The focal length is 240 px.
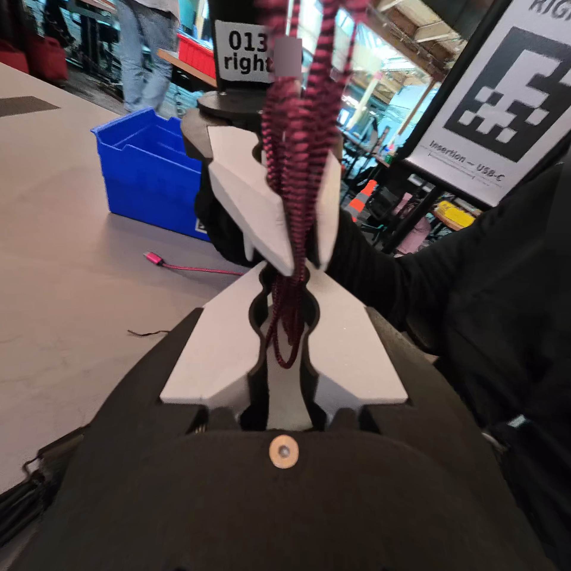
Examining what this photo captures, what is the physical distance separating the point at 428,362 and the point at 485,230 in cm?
35.0

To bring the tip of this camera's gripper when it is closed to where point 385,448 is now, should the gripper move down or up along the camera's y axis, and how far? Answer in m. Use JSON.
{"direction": "down", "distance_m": 0.049}

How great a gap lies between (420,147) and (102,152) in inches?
22.49

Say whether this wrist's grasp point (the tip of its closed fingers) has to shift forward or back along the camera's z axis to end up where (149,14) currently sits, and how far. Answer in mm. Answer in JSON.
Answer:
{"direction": "forward", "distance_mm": 1370}

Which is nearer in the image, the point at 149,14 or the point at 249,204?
the point at 249,204

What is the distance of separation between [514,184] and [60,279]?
72.0 centimetres

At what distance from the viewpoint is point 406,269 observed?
34.5 centimetres

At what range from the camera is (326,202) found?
0.321 feet

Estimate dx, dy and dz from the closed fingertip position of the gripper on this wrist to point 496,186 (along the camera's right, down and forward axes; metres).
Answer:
(0.416, -0.179, 0.321)

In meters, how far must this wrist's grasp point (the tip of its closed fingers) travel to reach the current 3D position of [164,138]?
0.439

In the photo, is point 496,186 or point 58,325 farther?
point 496,186

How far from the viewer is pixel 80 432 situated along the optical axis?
147 mm

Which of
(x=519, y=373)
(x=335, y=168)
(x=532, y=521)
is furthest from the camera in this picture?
(x=519, y=373)

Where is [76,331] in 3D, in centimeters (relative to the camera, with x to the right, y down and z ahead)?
(-18.1, 4.0, 20.7)

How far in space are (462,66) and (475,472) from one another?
649mm

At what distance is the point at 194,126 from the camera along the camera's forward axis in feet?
0.423

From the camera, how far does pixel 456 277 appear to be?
0.324 m

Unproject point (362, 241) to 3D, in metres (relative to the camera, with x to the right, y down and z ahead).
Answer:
(0.097, -0.056, 0.300)

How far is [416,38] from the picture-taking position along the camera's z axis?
493.0 centimetres

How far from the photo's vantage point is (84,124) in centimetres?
48.1

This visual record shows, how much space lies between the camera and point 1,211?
0.854ft

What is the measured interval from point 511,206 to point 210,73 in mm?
1711

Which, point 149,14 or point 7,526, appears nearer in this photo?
point 7,526

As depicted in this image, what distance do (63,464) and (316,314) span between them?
0.167 metres

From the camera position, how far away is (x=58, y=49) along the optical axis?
2271mm

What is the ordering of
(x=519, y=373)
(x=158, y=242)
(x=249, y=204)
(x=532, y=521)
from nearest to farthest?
(x=249, y=204), (x=532, y=521), (x=519, y=373), (x=158, y=242)

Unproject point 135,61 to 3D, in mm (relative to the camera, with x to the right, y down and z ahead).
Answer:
(-1083, -1620, 1732)
